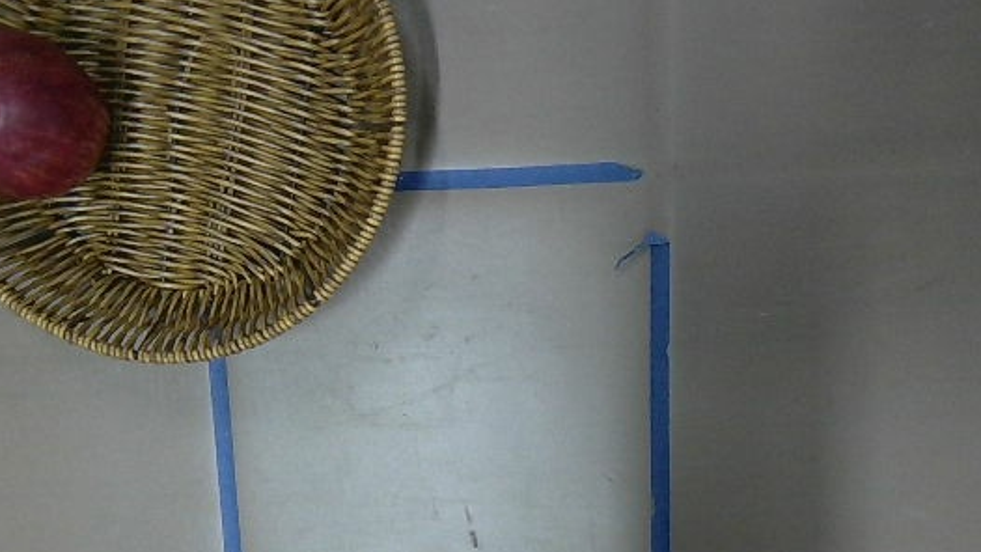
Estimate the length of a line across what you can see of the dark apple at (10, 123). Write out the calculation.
Actual size ≈ 7.4 cm
Opposite edges: (10, 28), (10, 196)
Size in pixels = 196 - 28 = 168 px
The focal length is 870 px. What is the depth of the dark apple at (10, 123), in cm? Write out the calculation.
Distance = focal length * actual size / size in pixels = 870 * 7.4 / 168 = 38.3 cm
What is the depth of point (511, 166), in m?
0.436
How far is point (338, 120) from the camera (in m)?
0.432
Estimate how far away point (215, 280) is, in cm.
45.1
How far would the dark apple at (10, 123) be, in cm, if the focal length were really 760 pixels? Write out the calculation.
Distance = focal length * actual size / size in pixels = 760 * 7.4 / 168 = 33.5 cm
